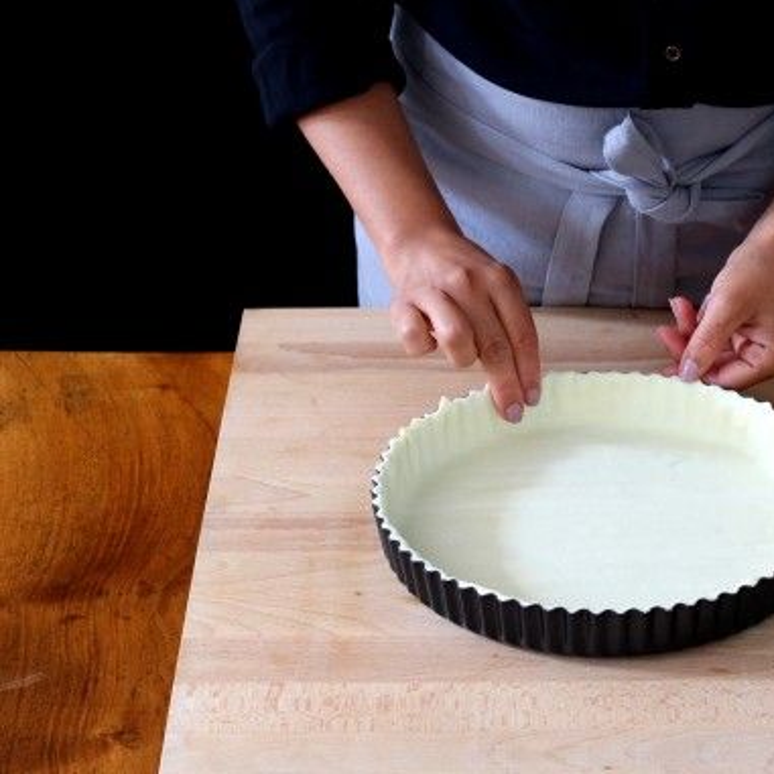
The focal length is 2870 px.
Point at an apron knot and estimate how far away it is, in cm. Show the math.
Location: (647, 173)
Opposite edges: (610, 129), (685, 220)
Size in pixels = √((685 − 610)² + (220 − 129)²) = 118 px
Physical size ≈ 7.5 cm
Depth = focal length × physical size ÷ size in pixels = 2870 × 7.5 ÷ 118 = 182.4 cm
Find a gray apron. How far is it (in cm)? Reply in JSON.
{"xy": [628, 189], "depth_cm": 183.3}
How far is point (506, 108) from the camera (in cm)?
184.6
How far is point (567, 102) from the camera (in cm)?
181.1
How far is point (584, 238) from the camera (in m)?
1.859
